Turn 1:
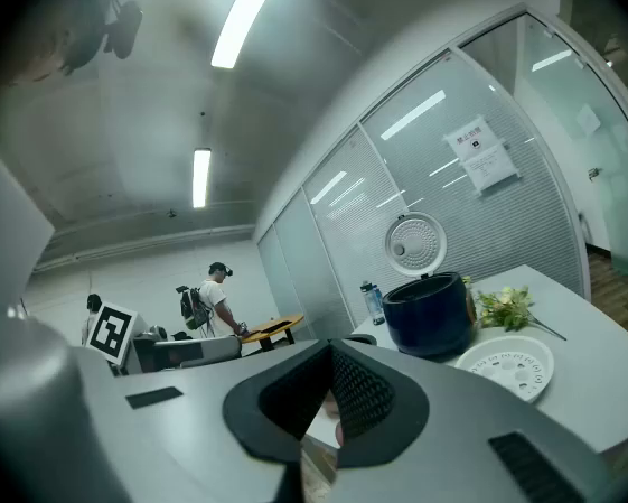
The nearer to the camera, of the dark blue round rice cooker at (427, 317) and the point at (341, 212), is the dark blue round rice cooker at (427, 317).
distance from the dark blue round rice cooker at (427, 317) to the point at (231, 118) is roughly ten feet
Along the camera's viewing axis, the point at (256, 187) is eleven feet out.
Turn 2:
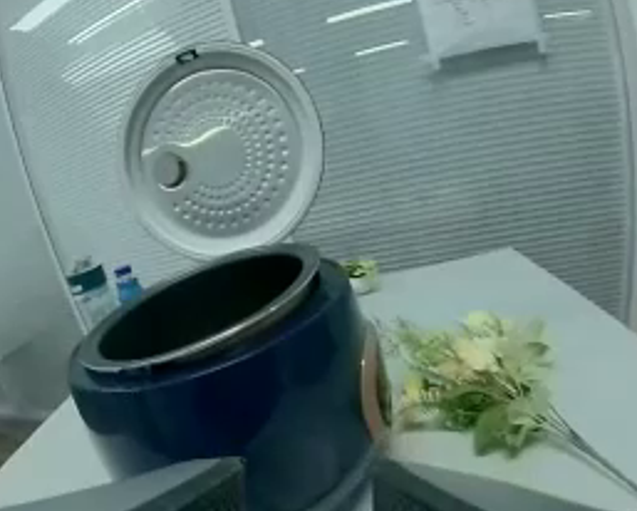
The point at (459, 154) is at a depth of three feet.
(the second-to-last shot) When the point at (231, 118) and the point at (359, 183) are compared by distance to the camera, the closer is the point at (359, 183).
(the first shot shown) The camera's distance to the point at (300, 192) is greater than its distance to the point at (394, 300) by six feet.
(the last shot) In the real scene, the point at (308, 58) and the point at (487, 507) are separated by four feet, point to point.
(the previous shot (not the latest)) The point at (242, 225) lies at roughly twelve feet from the camera.
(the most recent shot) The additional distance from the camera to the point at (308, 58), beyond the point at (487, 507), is three feet.
